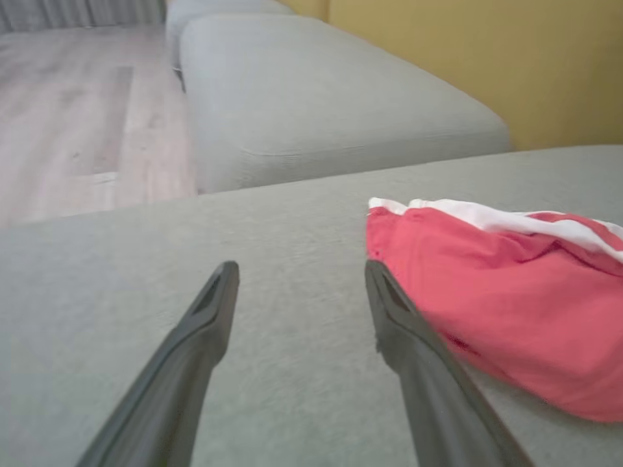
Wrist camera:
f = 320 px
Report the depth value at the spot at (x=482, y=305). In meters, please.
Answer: The camera sees the spot at (x=482, y=305) at a depth of 0.174 m.
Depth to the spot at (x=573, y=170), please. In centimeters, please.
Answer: The estimated depth of the spot at (x=573, y=170) from the camera is 39.3 cm.
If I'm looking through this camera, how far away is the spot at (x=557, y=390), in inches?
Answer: In this image, the depth of the spot at (x=557, y=390) is roughly 6.0 in.
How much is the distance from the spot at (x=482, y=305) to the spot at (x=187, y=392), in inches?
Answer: Measured in 3D, the distance from the spot at (x=482, y=305) to the spot at (x=187, y=392) is 6.5 in.
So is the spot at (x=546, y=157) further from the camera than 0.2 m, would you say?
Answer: Yes.
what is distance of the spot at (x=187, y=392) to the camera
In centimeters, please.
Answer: Seen from the camera, the spot at (x=187, y=392) lies at a depth of 6.1 cm.
